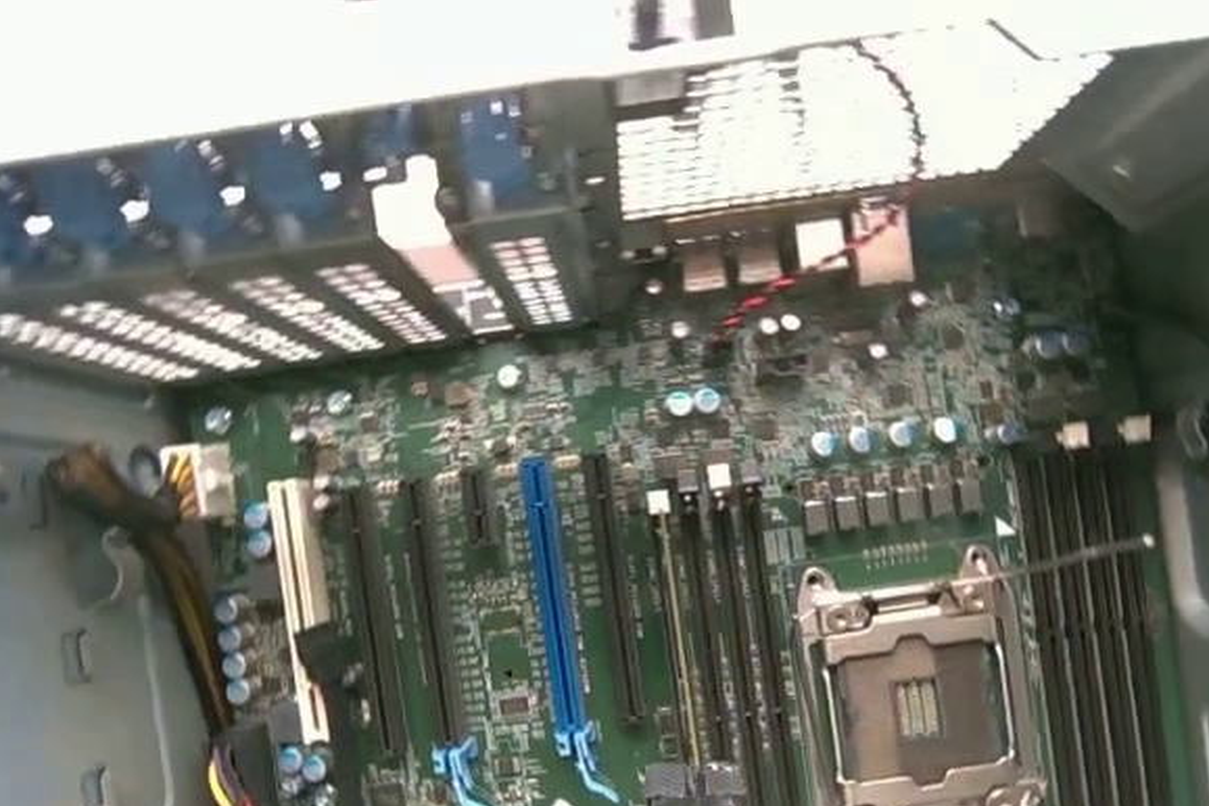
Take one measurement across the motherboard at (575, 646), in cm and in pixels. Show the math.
True size ≈ 31.8 cm
Edge pixels: (228, 690), (1162, 574)
Apparent size = √((1162 − 228)² + (690 − 574)²) = 941 px
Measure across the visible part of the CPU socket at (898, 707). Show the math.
True size ≈ 7.7 cm
Edge pixels: (804, 720), (1028, 690)
Apparent size = √((1028 − 804)² + (720 − 690)²) = 226 px
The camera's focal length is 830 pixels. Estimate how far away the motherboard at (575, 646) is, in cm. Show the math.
Distance from the camera = focal length × true size ÷ apparent size = 830 × 31.8 ÷ 941 = 28.0 cm
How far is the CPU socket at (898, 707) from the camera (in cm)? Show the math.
Distance from the camera = focal length × true size ÷ apparent size = 830 × 7.7 ÷ 226 = 28.3 cm
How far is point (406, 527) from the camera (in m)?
0.28
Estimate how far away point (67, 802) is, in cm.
21.0
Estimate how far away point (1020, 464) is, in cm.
27.6
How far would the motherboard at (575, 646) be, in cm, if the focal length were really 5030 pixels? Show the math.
Distance from the camera = focal length × true size ÷ apparent size = 5030 × 31.8 ÷ 941 = 170.0 cm
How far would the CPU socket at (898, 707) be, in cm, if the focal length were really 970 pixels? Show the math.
Distance from the camera = focal length × true size ÷ apparent size = 970 × 7.7 ÷ 226 = 33.0 cm
